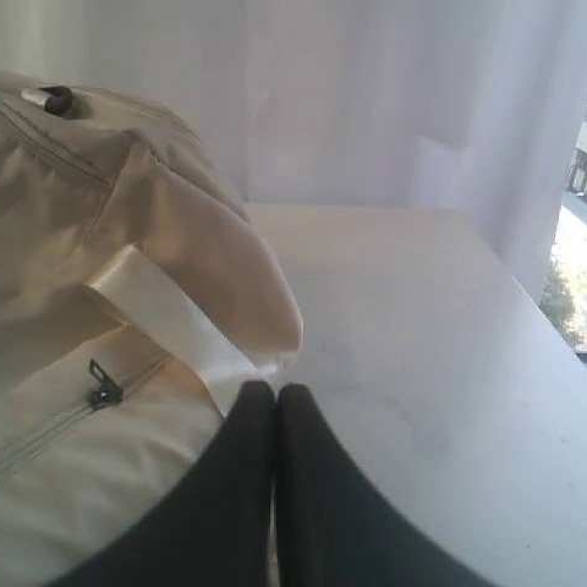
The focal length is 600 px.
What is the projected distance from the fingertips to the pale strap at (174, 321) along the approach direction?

203 mm

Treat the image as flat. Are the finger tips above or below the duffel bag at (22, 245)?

below

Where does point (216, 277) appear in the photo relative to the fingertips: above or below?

above

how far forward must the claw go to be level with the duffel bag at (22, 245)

256 mm

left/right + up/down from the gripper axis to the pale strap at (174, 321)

left by 54 mm / down by 73 mm

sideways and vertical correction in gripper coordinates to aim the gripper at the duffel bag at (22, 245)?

left by 153 mm / down by 46 mm

